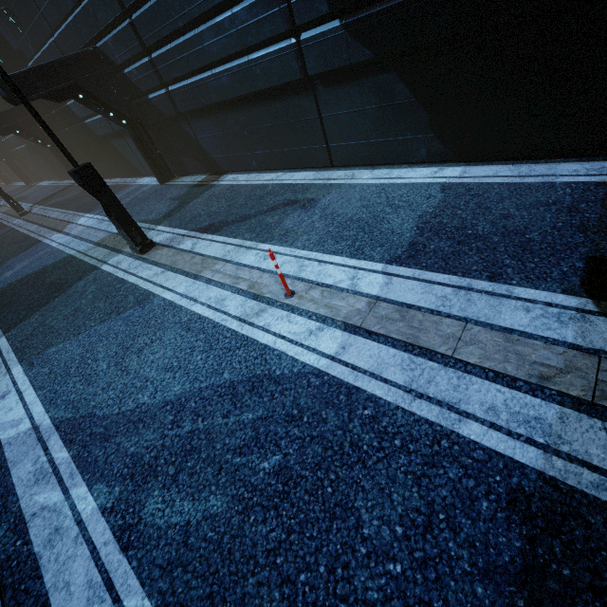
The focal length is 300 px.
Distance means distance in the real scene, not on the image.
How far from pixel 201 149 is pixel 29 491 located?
1170 cm

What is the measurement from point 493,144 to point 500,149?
166mm

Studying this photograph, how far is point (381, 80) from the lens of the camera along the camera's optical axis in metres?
6.61

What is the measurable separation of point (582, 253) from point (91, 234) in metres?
14.3

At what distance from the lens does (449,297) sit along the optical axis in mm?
4258

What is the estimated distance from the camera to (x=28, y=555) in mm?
3500

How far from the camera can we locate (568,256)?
412cm

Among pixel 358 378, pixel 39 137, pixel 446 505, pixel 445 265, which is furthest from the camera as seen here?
pixel 39 137

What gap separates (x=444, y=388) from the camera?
3.38 m

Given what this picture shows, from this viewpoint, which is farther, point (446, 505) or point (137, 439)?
point (137, 439)

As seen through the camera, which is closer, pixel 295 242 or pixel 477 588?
pixel 477 588

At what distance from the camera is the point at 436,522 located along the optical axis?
2.59 meters

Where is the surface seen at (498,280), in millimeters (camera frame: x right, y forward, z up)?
(2697, 4199, 322)

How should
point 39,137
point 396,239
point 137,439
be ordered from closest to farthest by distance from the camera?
point 137,439, point 396,239, point 39,137

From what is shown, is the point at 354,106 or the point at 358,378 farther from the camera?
the point at 354,106

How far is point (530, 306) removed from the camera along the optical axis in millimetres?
3762

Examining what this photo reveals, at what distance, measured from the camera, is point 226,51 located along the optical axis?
319 inches

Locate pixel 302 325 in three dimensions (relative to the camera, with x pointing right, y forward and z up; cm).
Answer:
(-2, 477, -35)

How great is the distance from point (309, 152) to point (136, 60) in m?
7.45

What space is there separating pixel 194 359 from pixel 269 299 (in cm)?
163

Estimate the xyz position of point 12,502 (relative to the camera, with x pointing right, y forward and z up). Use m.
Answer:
(-3.92, 4.09, -2.68)

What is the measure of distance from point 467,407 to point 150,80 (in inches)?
535

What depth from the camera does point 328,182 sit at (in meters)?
8.34
